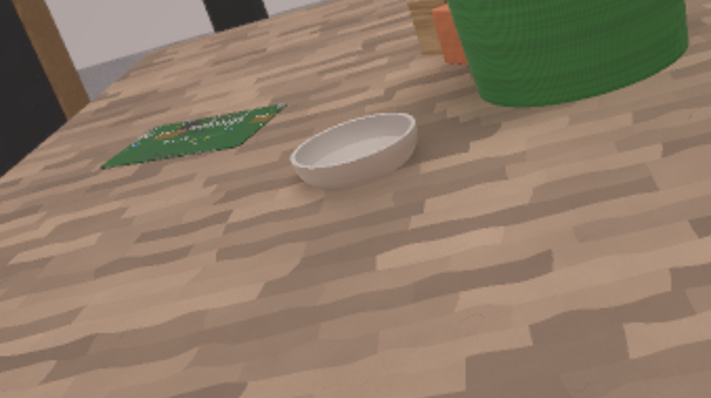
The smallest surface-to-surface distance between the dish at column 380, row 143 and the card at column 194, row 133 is 71 millimetres.
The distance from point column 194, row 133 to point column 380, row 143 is 146 millimetres.
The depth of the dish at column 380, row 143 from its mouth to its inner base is 9 millimetres.
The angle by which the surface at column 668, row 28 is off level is 86°.
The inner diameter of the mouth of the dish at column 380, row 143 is 47 millimetres.
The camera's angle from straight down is 69°.
